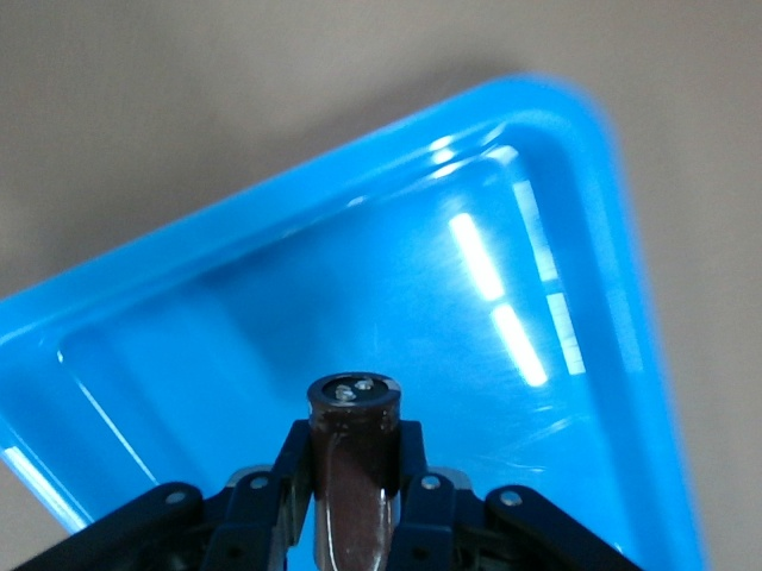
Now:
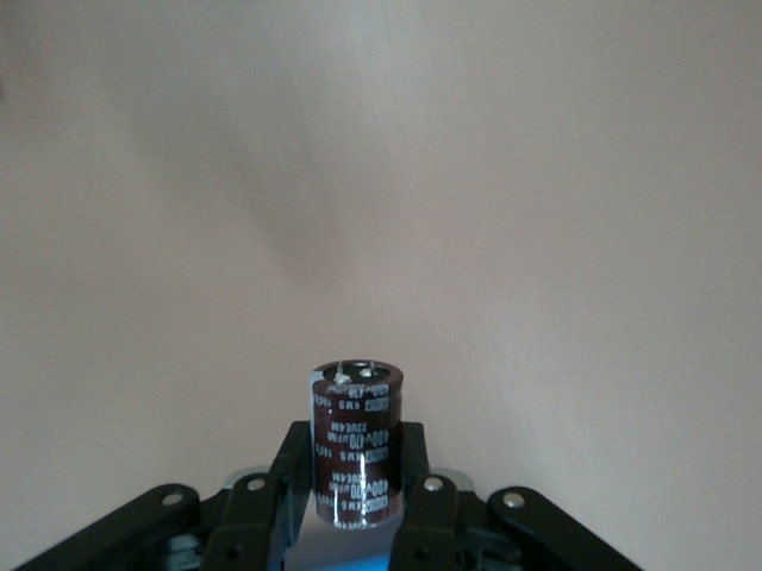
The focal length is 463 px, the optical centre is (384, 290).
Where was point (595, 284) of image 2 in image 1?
out of view
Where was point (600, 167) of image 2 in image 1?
out of view
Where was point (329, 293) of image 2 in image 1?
out of view
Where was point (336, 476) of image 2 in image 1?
moved
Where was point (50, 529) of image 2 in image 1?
out of view
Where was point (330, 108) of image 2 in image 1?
out of view
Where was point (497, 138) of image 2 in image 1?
out of view
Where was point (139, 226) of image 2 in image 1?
out of view
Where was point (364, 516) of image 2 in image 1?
moved
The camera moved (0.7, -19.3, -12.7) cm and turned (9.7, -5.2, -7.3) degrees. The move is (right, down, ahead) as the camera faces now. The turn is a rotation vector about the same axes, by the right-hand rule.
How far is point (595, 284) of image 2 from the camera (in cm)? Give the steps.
In image 1: out of view, so can't triangulate
Estimated depth ≈ 27.8 cm
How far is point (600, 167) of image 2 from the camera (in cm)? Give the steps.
In image 1: out of view, so can't triangulate
Estimated depth ≈ 26.6 cm
